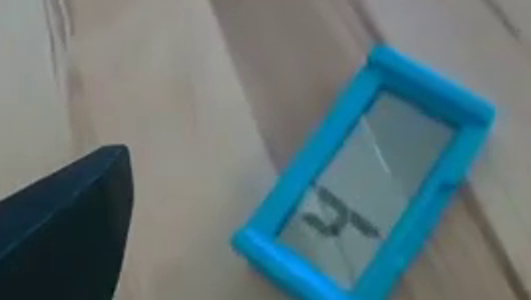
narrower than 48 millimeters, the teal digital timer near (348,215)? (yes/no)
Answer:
yes
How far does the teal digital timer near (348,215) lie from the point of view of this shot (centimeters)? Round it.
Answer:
16 centimeters
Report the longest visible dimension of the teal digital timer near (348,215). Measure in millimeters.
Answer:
64 millimeters
